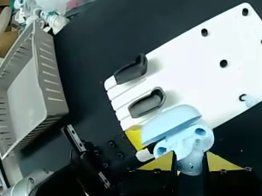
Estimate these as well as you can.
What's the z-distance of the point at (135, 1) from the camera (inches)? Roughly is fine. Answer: Somewhere near 13 in.
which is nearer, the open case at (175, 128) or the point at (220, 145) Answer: Pretty sure it's the open case at (175, 128).
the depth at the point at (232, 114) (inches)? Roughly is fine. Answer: Approximately 9 in.
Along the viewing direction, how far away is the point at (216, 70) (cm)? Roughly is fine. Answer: 25 cm.
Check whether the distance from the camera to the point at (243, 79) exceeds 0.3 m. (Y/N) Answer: N
